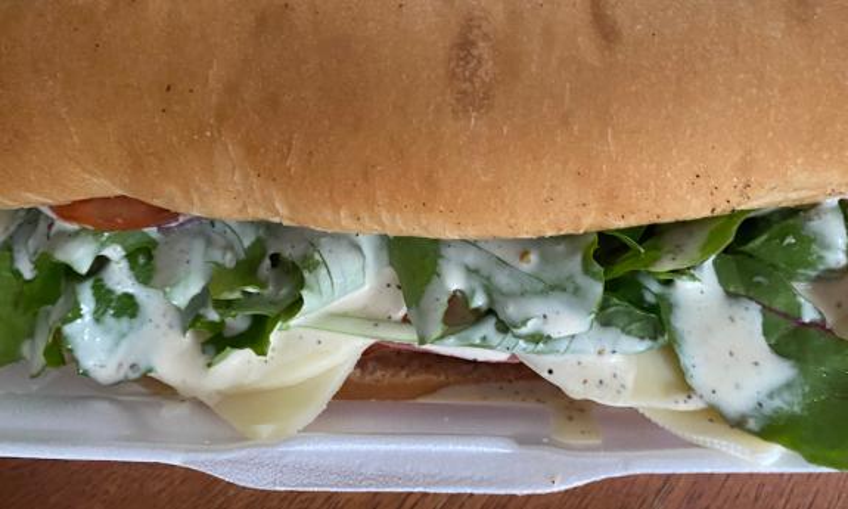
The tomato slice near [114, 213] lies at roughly 12.9 inches from the camera.
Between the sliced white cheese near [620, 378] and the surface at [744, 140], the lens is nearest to the surface at [744, 140].
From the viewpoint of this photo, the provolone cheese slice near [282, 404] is 14.3 inches away.
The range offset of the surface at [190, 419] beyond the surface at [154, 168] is 2.5 inches.
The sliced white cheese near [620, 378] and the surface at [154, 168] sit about 4.8 inches from each other.
